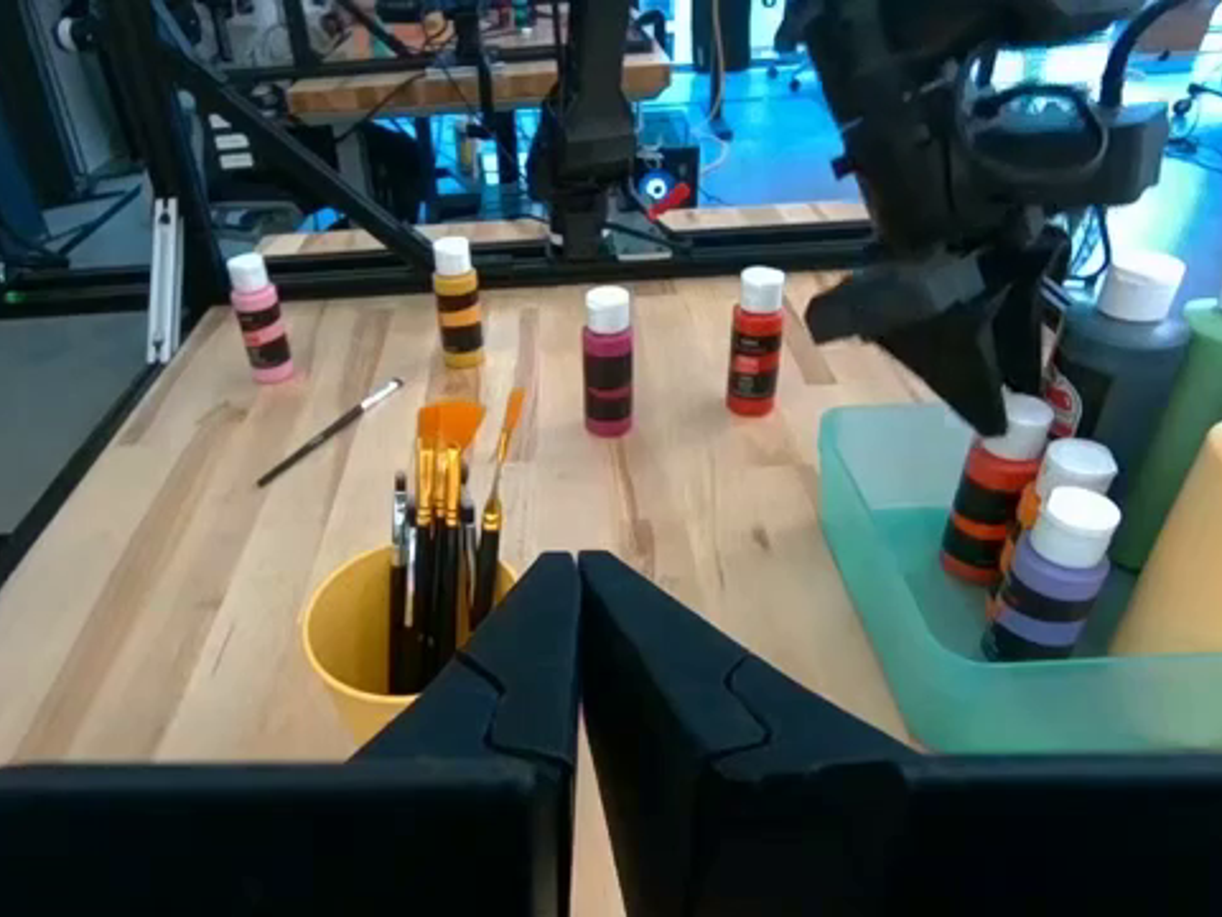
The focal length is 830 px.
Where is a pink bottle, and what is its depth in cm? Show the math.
Position in the image: (253, 296)
Opposite edges: (243, 257), (276, 380)
Size in the image = √((276 - 243)² + (380 - 257)²) = 127 px
Real size ≈ 9.8 cm
Depth = focal length · real size / size in the image = 830 · 9.8 / 127 = 64.0 cm
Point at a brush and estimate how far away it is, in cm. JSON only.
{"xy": [520, 393], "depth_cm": 58.6}
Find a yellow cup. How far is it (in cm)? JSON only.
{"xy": [344, 627], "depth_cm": 32.1}
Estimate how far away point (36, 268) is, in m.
0.83
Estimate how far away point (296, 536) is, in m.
0.50
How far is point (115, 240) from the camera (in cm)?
329.4
